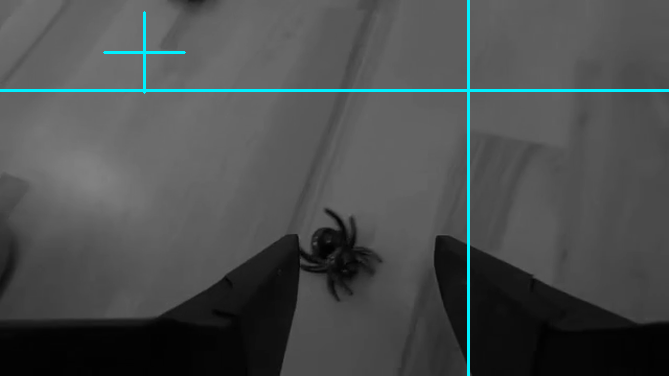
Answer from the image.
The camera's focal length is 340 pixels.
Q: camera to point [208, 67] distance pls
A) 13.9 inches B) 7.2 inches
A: B
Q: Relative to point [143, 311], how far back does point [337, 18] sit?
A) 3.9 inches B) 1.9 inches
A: B
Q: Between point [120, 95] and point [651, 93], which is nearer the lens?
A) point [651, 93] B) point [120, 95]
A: A
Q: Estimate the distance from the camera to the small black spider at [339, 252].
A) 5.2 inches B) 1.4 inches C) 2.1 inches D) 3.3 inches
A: A
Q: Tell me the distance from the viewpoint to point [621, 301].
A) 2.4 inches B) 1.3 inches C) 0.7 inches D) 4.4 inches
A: D
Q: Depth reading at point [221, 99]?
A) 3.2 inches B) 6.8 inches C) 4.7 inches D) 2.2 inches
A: B
